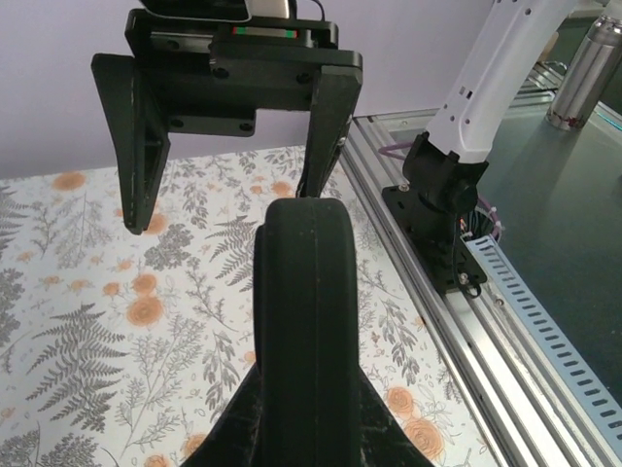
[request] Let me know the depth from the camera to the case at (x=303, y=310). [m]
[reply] 0.064 metres.
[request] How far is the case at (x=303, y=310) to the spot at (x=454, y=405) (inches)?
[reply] 17.0 inches.
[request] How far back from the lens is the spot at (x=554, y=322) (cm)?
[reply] 50.8 centimetres.
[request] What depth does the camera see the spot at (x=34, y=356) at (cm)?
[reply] 43.8 centimetres.
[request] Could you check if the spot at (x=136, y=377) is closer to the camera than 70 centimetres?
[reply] Yes.
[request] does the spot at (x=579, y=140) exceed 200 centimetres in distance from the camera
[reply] No.
